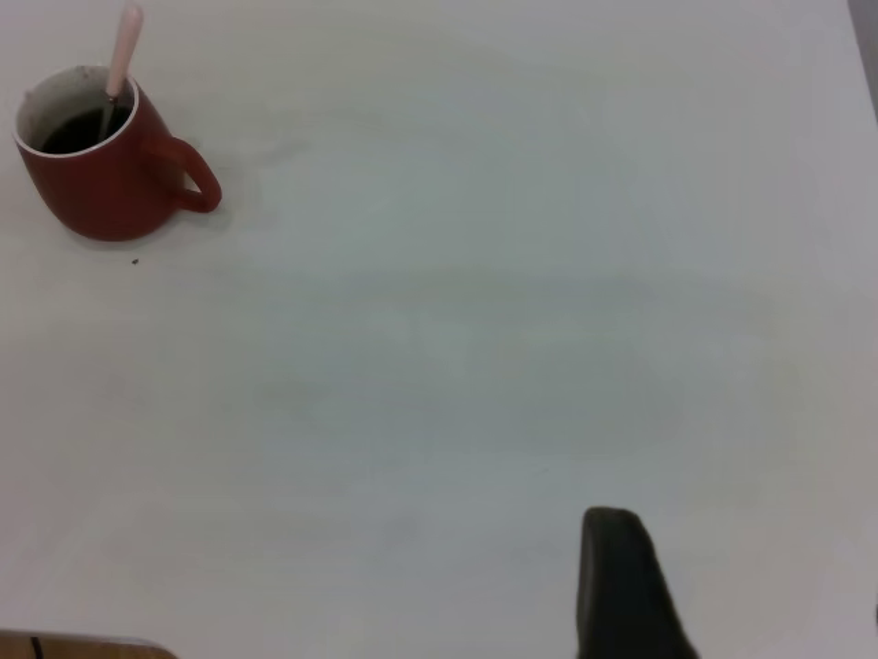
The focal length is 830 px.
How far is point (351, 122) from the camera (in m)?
0.632
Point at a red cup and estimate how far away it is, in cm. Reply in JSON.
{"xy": [103, 187], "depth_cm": 53.2}
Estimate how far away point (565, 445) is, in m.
0.502
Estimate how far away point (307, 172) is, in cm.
60.9
